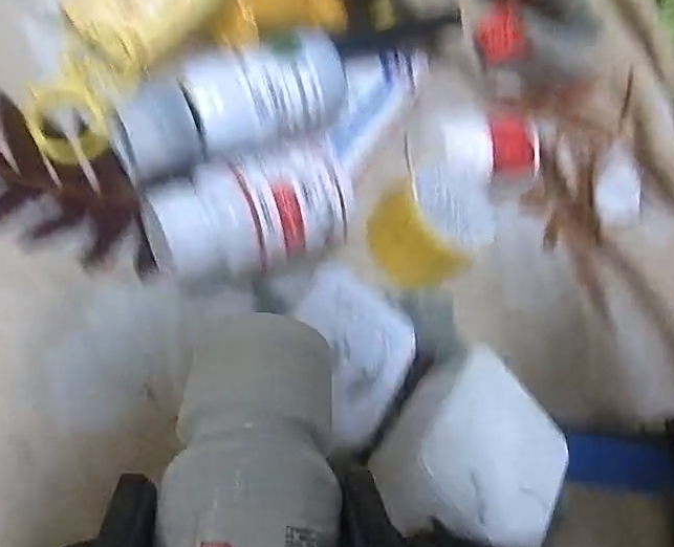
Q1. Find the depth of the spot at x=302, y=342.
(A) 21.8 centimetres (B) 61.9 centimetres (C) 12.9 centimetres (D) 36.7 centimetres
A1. C

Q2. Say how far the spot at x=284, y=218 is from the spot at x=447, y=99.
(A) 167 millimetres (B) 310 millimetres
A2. A

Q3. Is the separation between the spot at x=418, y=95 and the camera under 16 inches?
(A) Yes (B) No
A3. A

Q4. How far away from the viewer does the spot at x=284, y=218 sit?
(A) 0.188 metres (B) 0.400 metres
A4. A

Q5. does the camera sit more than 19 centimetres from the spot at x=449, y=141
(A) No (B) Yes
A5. B

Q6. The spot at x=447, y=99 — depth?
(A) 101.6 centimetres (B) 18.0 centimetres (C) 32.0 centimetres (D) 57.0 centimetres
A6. C

